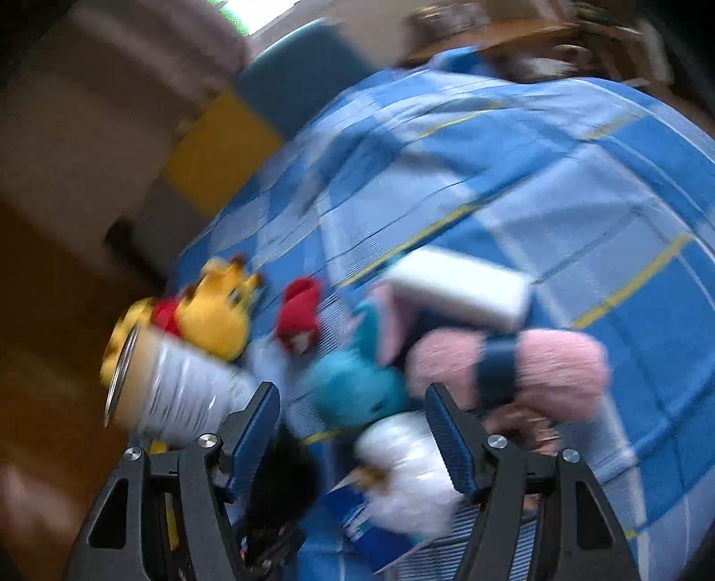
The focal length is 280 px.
Q: Say someone nudges the pink fluffy roll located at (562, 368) straight away from the middle of the picture. Would it slide right or left? Format: JSON
A: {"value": "right"}
Q: If the image's left-right axis were kept as is, which side of the pink fluffy roll would the small red plush located at (296, 330) be on: right or left? Format: JSON
A: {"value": "left"}
Q: If the pink fluffy roll is ranked as more distant from the camera than the small red plush located at (296, 330), is that ranking wrong or correct? Format: JSON
A: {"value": "wrong"}
Q: Moving the pink fluffy roll and the small red plush located at (296, 330) only sideways so that one eclipses the other as seen from the camera, which does the eclipsing, the pink fluffy roll or the small red plush located at (296, 330)? Format: JSON
A: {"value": "the pink fluffy roll"}
